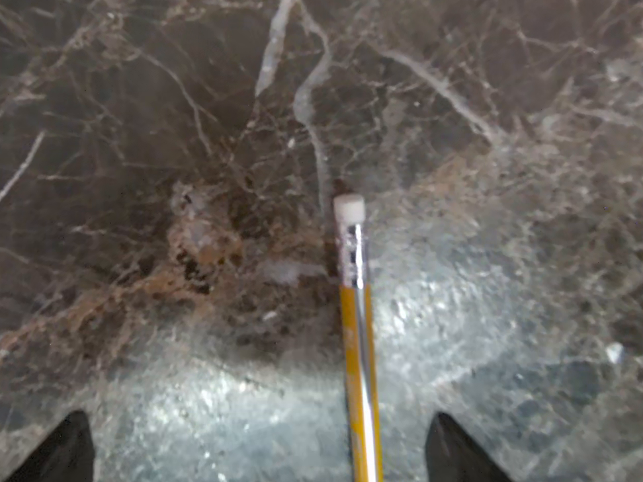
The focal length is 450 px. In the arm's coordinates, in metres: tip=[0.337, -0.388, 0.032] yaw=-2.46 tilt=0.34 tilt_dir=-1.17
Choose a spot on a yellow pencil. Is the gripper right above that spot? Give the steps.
Yellow pencil: at (348, 206)
Where the gripper would land: (250, 384)
Error right in the image ≈ 0.022 m
Error up in the image ≈ 0.045 m
Image right, in the arm's axes = (cos(yaw), sin(yaw)) = (cos(-2.46), sin(-2.46)) = (-0.777, -0.630)
Image up, in the arm's axes = (-sin(yaw), cos(yaw)) = (0.630, -0.777)
Move = error right × image right + error up × image up = 0.022 × (-0.777, -0.630) + 0.045 × (0.630, -0.777) = (0.011, -0.049) m
New position = tip + move = (0.337, -0.388) + (0.011, -0.049) = (0.348, -0.437) m
Distance to move = √(0.011² + (-0.049)²) = 0.050 m
Lined up (within 0.02 m)? 0.050 ≥ 0.02, so no
